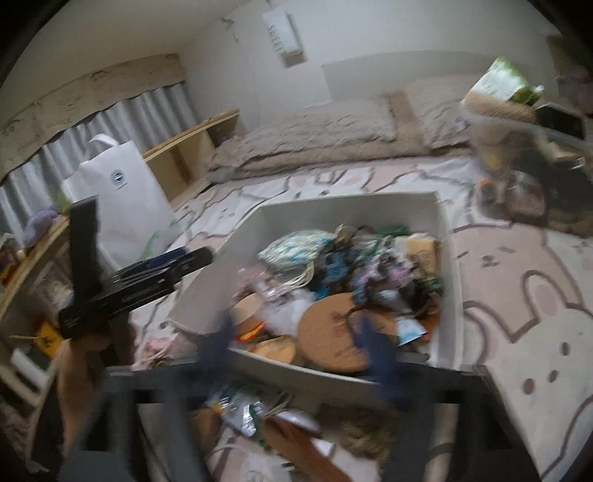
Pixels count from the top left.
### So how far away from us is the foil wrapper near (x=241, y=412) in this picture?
Roughly 8 inches.

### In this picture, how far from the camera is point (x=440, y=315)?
Roughly 9 inches.

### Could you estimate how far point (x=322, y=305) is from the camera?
Roughly 9 inches.

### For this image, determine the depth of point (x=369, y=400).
Roughly 6 inches.

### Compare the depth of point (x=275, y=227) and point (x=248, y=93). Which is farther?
Point (x=248, y=93).

